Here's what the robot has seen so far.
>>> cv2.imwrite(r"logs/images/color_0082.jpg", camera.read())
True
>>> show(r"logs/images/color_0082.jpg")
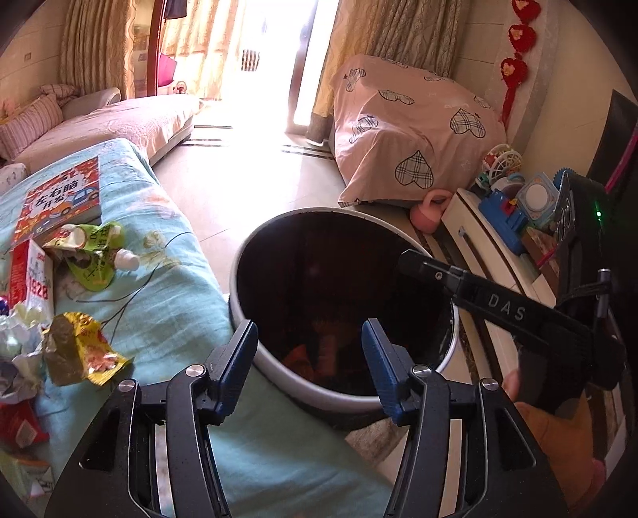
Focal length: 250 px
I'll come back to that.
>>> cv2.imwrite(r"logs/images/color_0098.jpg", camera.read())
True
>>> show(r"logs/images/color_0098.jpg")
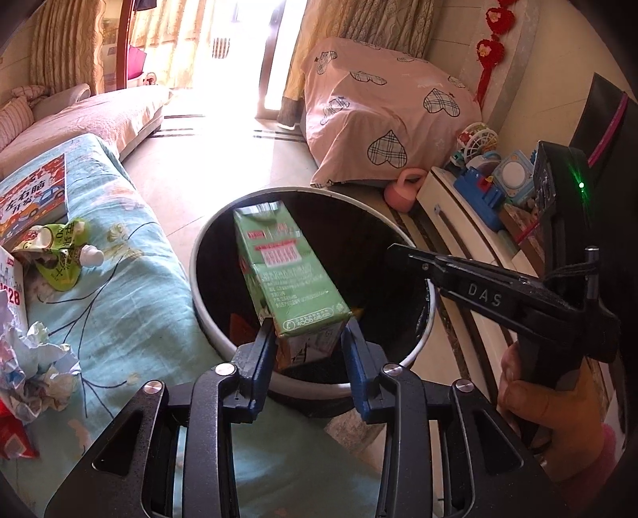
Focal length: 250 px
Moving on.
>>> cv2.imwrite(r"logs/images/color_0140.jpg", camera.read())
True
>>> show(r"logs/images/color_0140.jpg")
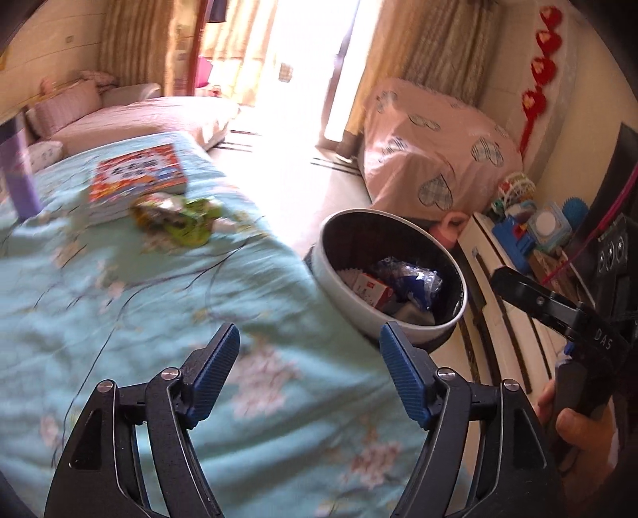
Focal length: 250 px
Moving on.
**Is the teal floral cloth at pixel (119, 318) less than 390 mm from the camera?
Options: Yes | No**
Yes

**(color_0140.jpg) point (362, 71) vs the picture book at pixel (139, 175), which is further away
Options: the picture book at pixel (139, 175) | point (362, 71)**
point (362, 71)

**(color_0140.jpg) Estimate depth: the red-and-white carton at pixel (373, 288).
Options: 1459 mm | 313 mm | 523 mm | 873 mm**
313 mm

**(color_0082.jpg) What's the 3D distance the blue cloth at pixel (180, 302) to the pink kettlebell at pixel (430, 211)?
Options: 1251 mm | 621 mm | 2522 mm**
1251 mm

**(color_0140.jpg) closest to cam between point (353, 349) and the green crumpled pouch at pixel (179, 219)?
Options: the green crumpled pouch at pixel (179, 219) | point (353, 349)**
point (353, 349)

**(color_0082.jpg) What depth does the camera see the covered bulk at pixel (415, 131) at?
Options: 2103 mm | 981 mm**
981 mm

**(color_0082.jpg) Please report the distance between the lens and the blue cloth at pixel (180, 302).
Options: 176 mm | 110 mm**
176 mm

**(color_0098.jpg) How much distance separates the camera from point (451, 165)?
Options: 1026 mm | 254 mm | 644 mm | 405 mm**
1026 mm

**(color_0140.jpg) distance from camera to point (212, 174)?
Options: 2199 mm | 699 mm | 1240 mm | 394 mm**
394 mm

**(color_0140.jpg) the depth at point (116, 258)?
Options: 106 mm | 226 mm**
226 mm

